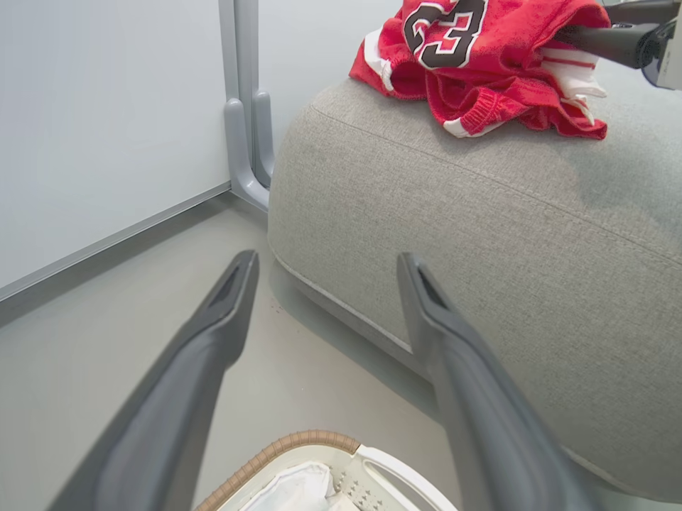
Question: Next: depth of the wall panel seen at column 5, row 143 minus depth of the spot at pixel column 662, row 235. Use centimetres.
Answer: 10.8

Question: Estimate the camera's range to the spot at pixel column 53, row 454. Use centimetres.
Answer: 37.1

Question: If I'm looking through this camera, how far away is the spot at pixel column 463, row 181? Use centimetres.
Answer: 32.6

Question: From this vantage point, how far off is the spot at pixel column 217, row 145? Use centimetres.
Answer: 64.8

Question: How far off is the wall panel seen at column 5, row 143 from the spot at pixel column 217, row 145? Use centimetres.
Answer: 32.7

Question: I'd like the distance from the camera to the spot at pixel column 97, row 106. Use centimetres.
Answer: 45.0

Question: Which one is closer up, the spot at pixel column 210, row 28 or the spot at pixel column 626, row 349?
Answer: spot at pixel column 626, row 349

